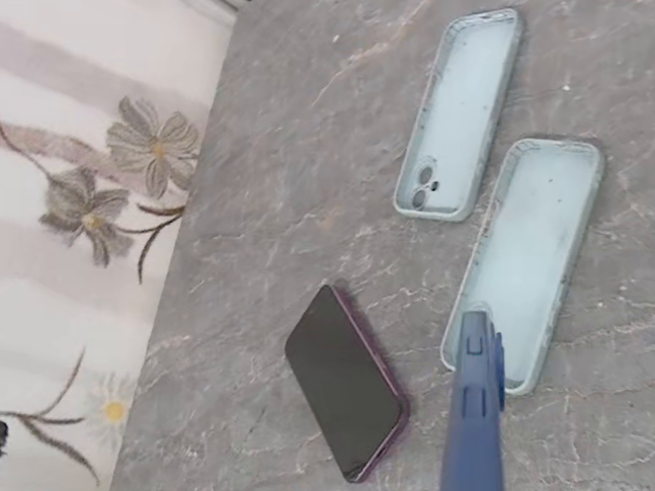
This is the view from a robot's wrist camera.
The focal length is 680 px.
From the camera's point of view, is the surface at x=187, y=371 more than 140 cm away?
No.
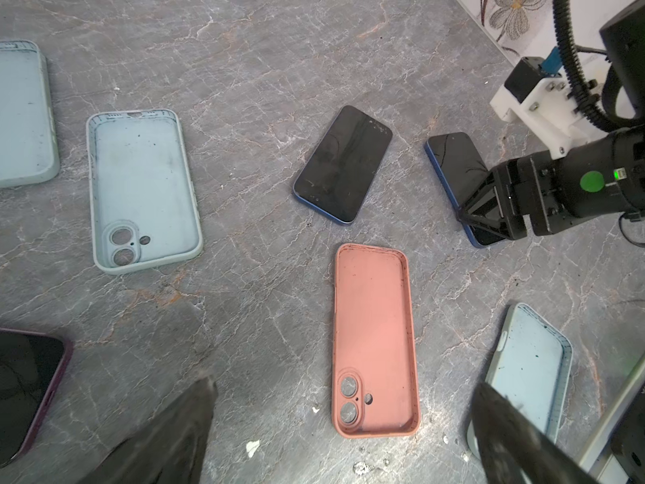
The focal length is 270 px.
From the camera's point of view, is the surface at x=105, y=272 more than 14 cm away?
Yes.
